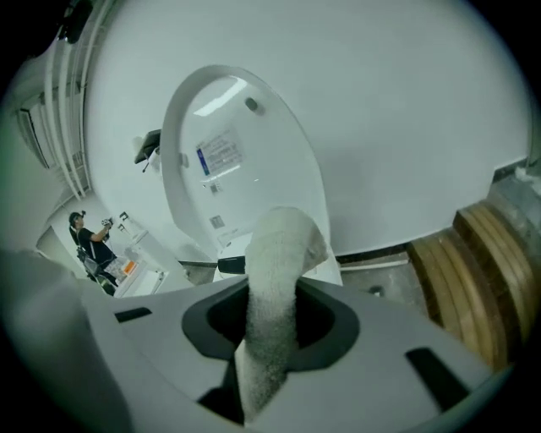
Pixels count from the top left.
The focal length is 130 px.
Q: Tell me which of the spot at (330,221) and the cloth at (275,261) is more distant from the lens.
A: spot at (330,221)
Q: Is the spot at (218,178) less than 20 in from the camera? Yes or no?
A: Yes
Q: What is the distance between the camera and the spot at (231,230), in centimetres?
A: 39.0
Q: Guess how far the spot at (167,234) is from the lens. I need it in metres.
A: 1.072
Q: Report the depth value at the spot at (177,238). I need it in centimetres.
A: 104.7
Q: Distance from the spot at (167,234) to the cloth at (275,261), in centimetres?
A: 144.7
